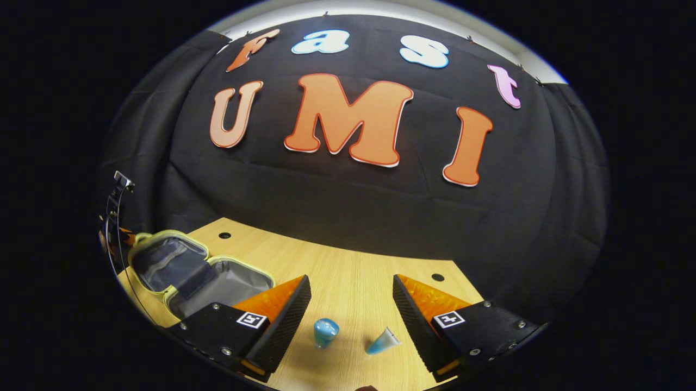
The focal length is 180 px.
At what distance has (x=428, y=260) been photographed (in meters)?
0.66

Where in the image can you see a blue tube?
(383, 341)

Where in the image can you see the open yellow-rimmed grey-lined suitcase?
(187, 271)

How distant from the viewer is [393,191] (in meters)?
0.54

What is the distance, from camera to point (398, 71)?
1.351 ft

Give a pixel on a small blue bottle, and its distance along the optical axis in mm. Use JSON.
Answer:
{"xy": [325, 331], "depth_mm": 190}

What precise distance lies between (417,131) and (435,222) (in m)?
0.36

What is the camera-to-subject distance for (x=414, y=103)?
0.44 meters

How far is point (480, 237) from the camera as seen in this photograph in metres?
0.56

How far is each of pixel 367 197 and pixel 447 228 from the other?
32.8 cm

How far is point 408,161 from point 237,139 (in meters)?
0.62

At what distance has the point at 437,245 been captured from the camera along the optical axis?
602 millimetres

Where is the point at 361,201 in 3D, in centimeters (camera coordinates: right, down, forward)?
(3.4, 0.7, 56.8)

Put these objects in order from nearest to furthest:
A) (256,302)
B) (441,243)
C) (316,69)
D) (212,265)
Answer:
(256,302)
(212,265)
(316,69)
(441,243)

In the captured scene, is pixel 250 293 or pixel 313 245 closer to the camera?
pixel 250 293

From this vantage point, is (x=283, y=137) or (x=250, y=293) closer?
(x=250, y=293)

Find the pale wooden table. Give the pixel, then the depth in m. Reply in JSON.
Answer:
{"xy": [348, 271], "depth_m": 0.540}

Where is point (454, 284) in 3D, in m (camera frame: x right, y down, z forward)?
(0.386, 0.358, 0.499)

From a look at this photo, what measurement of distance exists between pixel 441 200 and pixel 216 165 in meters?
0.91

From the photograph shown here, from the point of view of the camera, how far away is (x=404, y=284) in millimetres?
121

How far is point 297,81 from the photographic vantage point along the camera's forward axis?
45.5 cm
